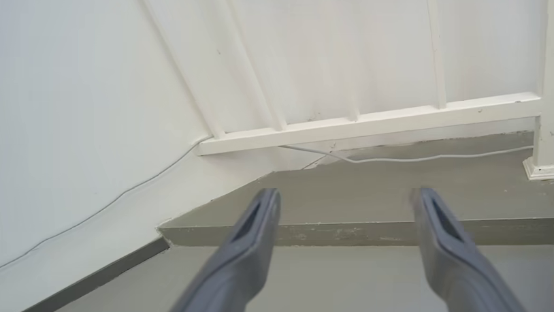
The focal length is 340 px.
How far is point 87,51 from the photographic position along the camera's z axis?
0.822 meters

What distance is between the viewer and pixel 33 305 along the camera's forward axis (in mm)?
963

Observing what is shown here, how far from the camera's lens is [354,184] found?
0.846 meters

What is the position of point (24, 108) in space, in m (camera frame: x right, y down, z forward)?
(-0.549, -0.103, 0.816)

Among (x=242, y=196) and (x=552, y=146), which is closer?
(x=552, y=146)

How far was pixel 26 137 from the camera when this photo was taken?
0.835 meters

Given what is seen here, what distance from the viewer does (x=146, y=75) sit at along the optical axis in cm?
87.6

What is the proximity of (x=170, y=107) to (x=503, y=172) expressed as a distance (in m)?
0.830

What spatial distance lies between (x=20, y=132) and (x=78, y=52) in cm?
22.2

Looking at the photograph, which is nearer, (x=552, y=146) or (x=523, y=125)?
(x=552, y=146)

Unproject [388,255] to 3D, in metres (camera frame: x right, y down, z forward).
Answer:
(0.247, 0.220, 0.696)

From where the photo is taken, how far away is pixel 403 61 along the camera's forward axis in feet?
2.754

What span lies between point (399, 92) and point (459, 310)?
898 mm

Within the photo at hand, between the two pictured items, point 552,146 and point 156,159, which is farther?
point 156,159

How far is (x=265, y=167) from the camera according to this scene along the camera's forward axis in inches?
42.27

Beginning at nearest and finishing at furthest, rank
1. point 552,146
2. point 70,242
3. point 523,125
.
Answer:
1. point 552,146
2. point 523,125
3. point 70,242

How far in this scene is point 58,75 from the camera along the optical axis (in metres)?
0.818

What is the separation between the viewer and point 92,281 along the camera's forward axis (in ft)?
3.272

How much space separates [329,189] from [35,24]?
2.442 feet

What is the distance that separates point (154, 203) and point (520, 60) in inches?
40.78

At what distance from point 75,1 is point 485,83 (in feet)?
3.216

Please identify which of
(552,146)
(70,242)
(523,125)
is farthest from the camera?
(70,242)

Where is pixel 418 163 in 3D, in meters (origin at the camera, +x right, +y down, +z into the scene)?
(0.369, 0.020, 0.820)
